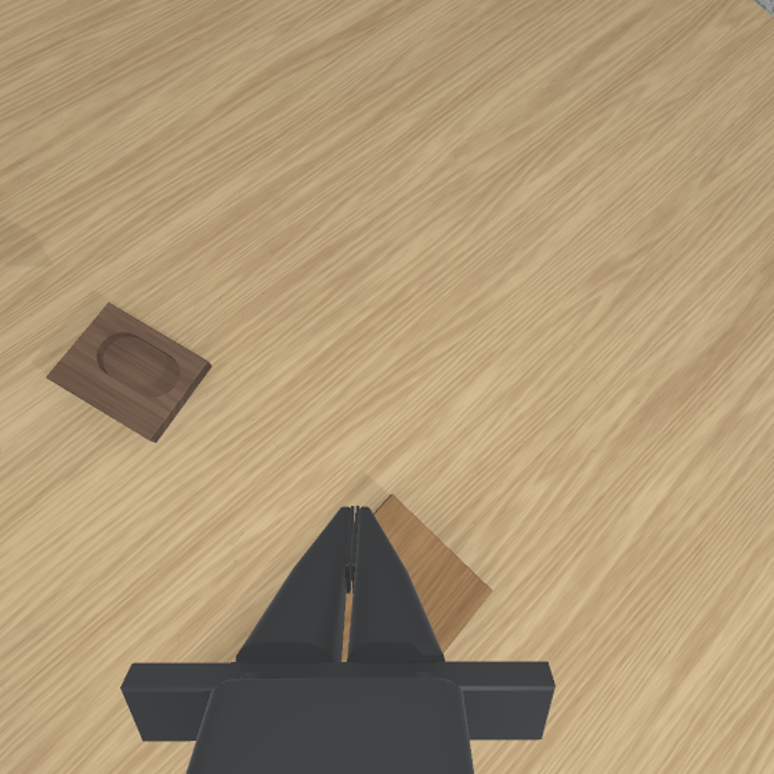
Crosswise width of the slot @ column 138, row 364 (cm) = 3 cm
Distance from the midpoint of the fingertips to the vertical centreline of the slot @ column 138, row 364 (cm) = 15 cm
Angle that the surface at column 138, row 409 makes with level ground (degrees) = 0°
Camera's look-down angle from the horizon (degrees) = 74°
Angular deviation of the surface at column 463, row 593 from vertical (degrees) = 90°
